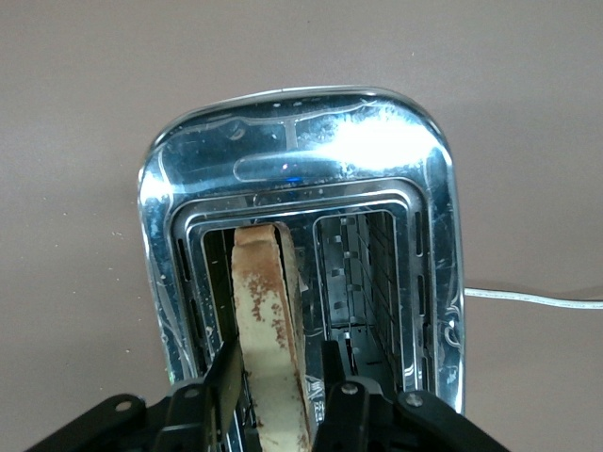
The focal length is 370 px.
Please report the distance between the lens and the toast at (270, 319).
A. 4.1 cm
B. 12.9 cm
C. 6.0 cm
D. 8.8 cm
B
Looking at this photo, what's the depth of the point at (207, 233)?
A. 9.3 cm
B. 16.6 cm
B
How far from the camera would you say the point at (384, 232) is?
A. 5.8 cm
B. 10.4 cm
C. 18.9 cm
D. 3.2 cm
C
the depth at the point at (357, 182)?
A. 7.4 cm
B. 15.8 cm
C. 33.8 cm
B
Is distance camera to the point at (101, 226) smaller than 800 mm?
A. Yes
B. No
A
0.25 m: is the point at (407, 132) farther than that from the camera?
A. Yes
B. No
B
